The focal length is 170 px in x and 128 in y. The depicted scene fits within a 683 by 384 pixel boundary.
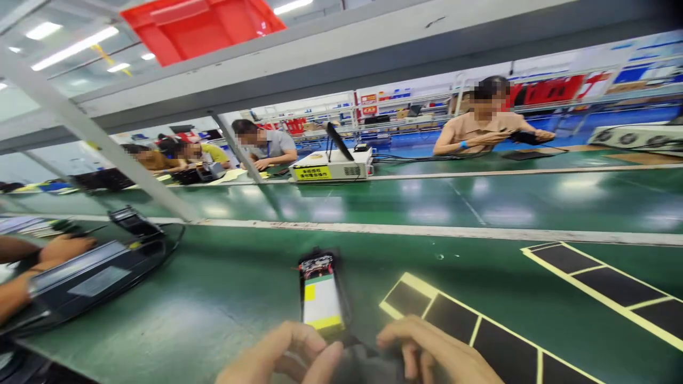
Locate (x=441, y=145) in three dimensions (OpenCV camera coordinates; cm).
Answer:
(71.5, -44.0, 117.8)

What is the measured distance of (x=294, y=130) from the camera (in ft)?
15.927

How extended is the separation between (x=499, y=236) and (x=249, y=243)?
68.5cm

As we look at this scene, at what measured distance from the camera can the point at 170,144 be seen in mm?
1633

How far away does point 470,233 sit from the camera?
0.442m

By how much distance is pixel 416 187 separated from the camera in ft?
18.000

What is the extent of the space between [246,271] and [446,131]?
1475 mm

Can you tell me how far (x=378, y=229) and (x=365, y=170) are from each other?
0.450 meters

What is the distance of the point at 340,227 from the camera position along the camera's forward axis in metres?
0.530

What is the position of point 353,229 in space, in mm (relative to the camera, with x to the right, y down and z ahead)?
(41, 151, 512)

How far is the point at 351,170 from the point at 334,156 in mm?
164

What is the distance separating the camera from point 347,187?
954 mm

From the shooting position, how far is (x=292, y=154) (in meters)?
1.573

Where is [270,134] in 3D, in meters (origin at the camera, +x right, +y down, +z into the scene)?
(-0.628, -0.693, 1.492)

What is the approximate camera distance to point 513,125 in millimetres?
1044

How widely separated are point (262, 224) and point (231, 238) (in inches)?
4.15

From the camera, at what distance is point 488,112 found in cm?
94.9
